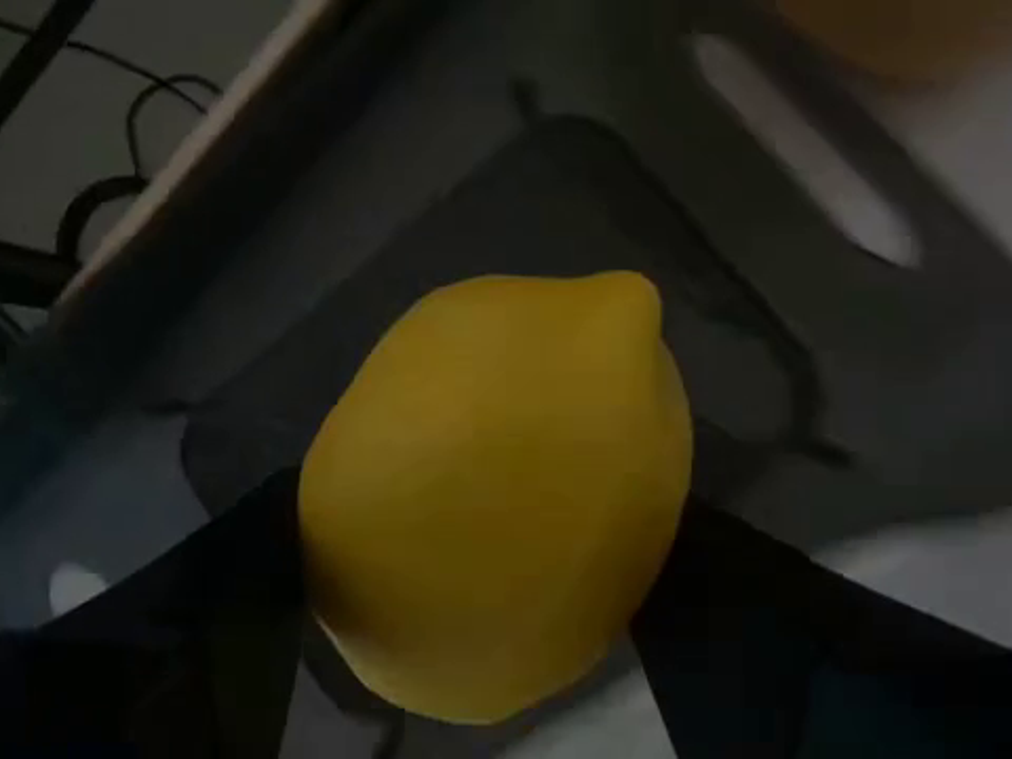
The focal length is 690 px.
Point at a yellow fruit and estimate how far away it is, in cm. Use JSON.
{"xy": [496, 471], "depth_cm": 7.7}
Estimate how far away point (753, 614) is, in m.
0.068
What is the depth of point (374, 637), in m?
0.084
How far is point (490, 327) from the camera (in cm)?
8.3
